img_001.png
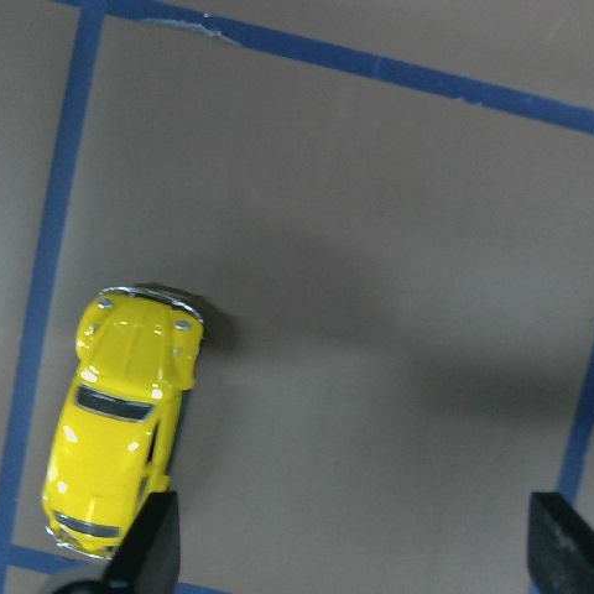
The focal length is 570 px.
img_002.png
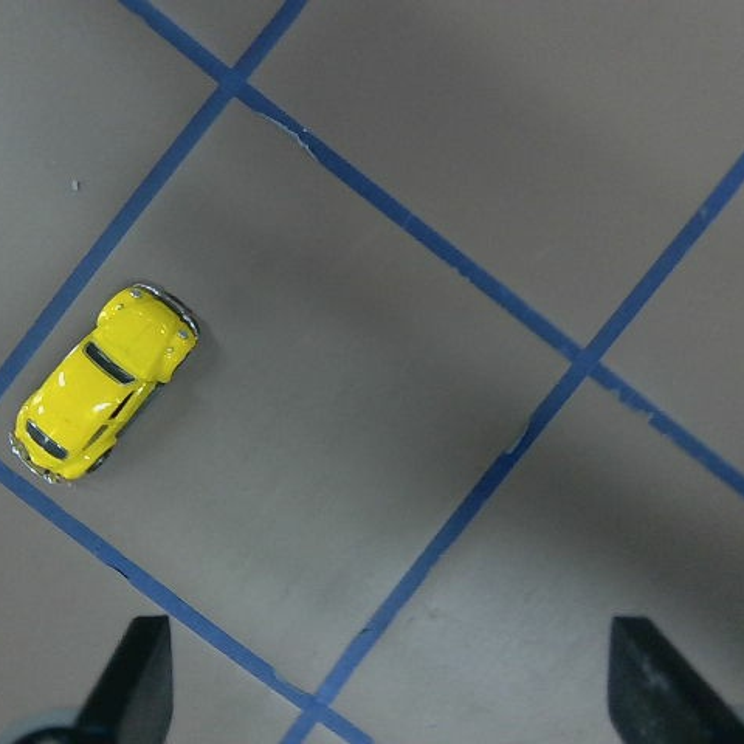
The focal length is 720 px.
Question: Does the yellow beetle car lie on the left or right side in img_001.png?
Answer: left

